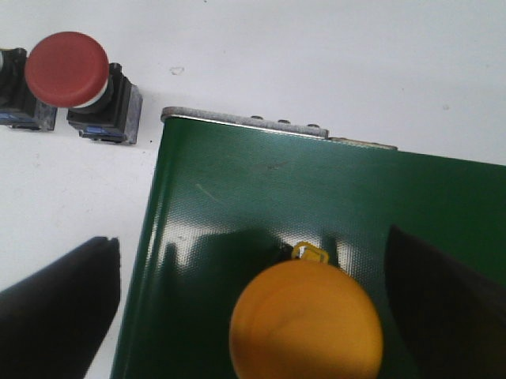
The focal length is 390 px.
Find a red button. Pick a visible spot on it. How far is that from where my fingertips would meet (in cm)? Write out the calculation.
Where the fingertips would meet: at (252, 284), depth ≈ 11.6 cm
Red button: at (67, 66), depth ≈ 18.4 cm
Forward = object depth - fingertip depth = 18.4 - 11.6 = 6.8 cm
Right of the fingertips ≈ -8.6 cm
Down from the fingertips ≈ -8.3 cm
Straight-line distance = sqrt(forward^2 + right^2 + down^2) = sqrt(6.8^2 + (-8.6)^2 + (-8.3)^2) = 13.8 cm
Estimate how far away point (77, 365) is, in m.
0.091
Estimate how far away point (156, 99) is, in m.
0.261
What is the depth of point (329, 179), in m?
0.180
